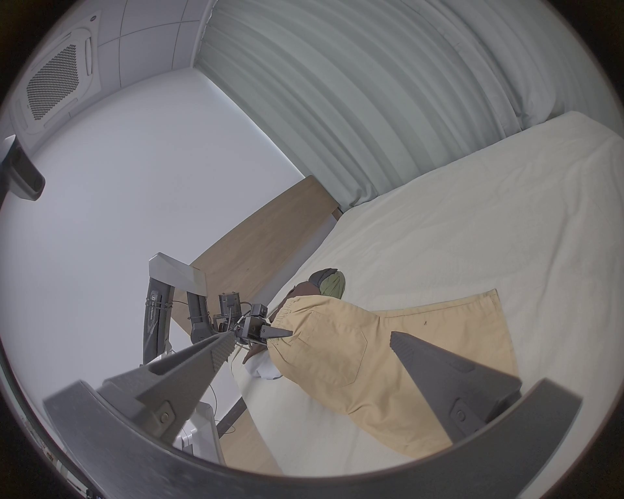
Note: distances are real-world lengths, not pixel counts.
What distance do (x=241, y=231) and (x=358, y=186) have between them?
967mm

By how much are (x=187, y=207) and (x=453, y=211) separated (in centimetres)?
139.7

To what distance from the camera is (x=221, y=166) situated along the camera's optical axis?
3.649ft

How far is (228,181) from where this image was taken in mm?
1126

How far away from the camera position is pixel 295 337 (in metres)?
0.32

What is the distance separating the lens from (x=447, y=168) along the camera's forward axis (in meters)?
0.76

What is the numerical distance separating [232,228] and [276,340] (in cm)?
94.6

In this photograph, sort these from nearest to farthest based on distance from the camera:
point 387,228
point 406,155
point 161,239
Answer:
point 387,228 < point 161,239 < point 406,155

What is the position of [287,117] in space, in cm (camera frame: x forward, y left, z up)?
(117.0, 19.9, 110.2)

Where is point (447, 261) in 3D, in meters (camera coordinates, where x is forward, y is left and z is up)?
(0.355, -0.342, -0.027)

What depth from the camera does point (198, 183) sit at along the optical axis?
100.6 cm

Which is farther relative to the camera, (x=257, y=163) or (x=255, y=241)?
(x=257, y=163)

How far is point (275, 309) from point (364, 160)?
1.18 m

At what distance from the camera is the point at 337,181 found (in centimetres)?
136.0

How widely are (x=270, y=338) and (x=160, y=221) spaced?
1059mm

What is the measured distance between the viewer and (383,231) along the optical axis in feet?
2.41

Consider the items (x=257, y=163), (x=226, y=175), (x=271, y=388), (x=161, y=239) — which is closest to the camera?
(x=271, y=388)

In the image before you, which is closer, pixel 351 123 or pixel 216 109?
pixel 351 123

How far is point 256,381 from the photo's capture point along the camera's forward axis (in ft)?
1.53

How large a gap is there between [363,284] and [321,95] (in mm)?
1294

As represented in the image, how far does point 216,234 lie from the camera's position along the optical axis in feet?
3.33

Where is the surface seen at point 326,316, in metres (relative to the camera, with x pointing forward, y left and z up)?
(0.350, -0.033, -0.143)
